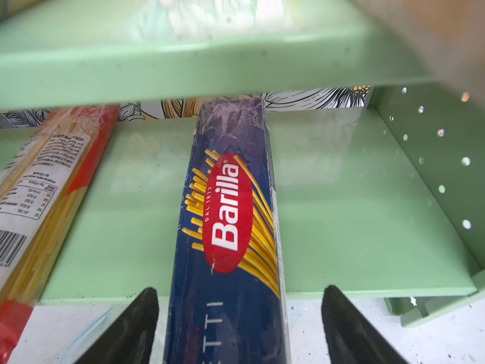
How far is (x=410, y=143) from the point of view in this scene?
0.709 feet

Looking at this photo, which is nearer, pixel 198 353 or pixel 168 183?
pixel 198 353

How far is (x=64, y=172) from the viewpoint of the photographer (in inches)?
7.66

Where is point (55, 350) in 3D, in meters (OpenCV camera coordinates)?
(-0.204, 0.171, 0.255)

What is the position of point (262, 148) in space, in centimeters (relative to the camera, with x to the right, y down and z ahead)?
(1.6, -2.7, 18.7)

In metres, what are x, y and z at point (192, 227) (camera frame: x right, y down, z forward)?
(-0.033, 0.027, 0.148)

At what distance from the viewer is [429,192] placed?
0.644 feet

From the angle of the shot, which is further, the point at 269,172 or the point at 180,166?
the point at 180,166

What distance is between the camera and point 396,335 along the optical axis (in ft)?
0.803

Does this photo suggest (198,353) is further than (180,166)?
No

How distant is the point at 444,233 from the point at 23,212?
0.309 meters

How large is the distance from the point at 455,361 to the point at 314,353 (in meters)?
0.133

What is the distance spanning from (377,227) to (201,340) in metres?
0.148

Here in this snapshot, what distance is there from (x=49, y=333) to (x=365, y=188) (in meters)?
0.369

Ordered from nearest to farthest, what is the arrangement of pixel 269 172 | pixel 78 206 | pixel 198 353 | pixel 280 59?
pixel 280 59 → pixel 198 353 → pixel 269 172 → pixel 78 206

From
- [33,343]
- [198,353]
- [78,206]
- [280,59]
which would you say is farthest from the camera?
[33,343]

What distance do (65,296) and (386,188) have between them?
264 mm

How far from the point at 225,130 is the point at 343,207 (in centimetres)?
11.6

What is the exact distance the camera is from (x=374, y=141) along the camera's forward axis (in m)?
0.237

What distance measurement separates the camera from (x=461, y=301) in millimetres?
165

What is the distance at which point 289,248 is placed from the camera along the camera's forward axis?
174 millimetres

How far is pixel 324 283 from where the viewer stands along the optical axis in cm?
15.7

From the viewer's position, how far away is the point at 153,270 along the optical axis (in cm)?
17.1
